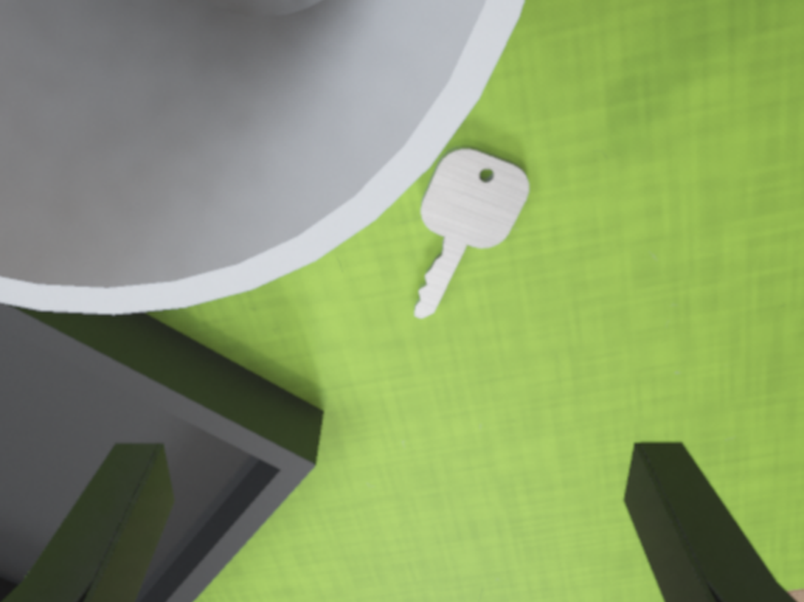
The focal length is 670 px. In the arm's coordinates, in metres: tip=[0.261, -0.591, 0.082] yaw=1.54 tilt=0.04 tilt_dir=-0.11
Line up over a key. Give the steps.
Key: pixel (467, 211)
Spot straight below the gripper: (398, 256)
Gap right in the picture ~ 0.019 m
Gap up in the picture ~ 0.015 m
Picture right, in the arm's axes = (cos(yaw), sin(yaw)) = (cos(1.54), sin(1.54)) = (0.031, 1.000)
Picture up, in the arm's axes = (-sin(yaw), cos(yaw)) = (-1.000, 0.031)
Move = gap right * picture right + gap up * picture up = 0.019 * (0.031, 1.000) + 0.015 * (-1.000, 0.031) = (-0.014, 0.019) m
New position = tip + move = (0.261, -0.591) + (-0.014, 0.019) = (0.247, -0.572) m
Length of the move = sqrt((-0.014)**2 + 0.019**2) = 0.024 m
Lined up before moving (within 0.02 m)? 0.024 >= 0.02, so no
